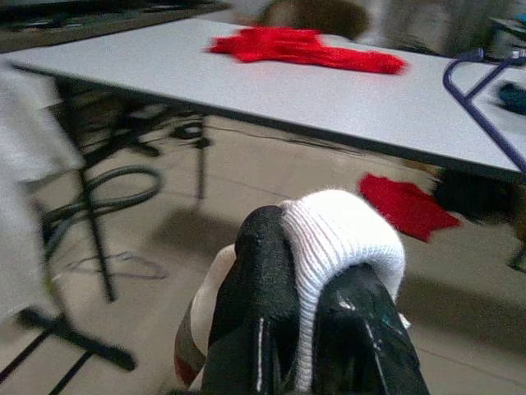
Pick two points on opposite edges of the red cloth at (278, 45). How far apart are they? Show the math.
Actual span: about 40.1 cm
Edge pixels: (214, 40), (389, 54)
Apparent span = sqrt((389 - 214)^2 + (54 - 40)^2) = 176 px
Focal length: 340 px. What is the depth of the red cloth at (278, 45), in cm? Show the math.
Distance = focal length * actual span / apparent span = 340 * 40.1 / 176 = 77.5 cm
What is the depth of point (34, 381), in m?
0.803
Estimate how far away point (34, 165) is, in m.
0.566
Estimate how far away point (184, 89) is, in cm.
54.5
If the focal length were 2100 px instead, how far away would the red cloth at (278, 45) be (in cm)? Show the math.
Distance = focal length * actual span / apparent span = 2100 * 40.1 / 176 = 478.5 cm
